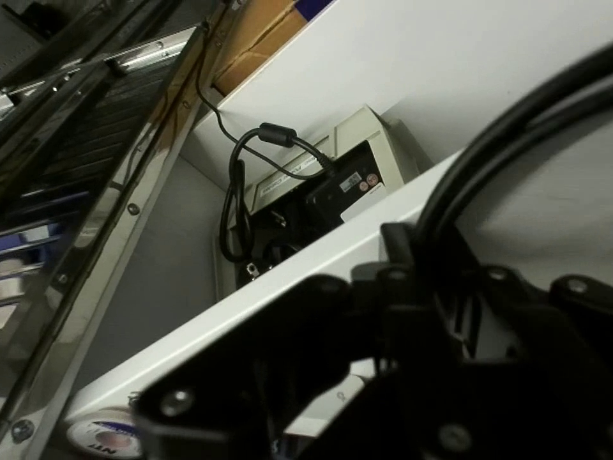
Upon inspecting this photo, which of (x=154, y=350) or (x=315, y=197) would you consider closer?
(x=154, y=350)

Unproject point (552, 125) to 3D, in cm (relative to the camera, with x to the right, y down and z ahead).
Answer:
(6.8, -2.9, 12.5)

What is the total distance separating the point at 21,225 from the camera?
40.4 centimetres

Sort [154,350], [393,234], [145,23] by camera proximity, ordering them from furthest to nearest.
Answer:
[145,23] → [154,350] → [393,234]

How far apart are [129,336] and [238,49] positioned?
367 mm

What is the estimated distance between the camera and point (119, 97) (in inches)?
23.24

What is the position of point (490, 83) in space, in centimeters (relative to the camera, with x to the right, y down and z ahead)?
(17.5, -13.9, 43.6)

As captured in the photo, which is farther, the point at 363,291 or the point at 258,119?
the point at 258,119

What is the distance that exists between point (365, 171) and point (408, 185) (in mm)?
233

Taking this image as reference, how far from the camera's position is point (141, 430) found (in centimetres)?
7.8

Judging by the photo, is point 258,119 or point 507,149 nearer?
point 507,149

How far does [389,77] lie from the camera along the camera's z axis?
441 millimetres

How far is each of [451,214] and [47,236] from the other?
0.328 meters

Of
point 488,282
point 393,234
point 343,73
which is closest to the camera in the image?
point 488,282

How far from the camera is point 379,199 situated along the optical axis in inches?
15.01

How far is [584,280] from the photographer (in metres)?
0.117

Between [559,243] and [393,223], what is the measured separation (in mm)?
61

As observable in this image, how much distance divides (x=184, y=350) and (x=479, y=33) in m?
0.364

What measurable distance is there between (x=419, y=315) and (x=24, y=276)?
323 mm

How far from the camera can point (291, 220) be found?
17.28 inches

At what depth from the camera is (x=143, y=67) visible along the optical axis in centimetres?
65.9

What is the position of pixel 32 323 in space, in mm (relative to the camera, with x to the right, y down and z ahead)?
(-156, 54, 279)

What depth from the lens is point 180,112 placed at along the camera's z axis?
19.46 inches
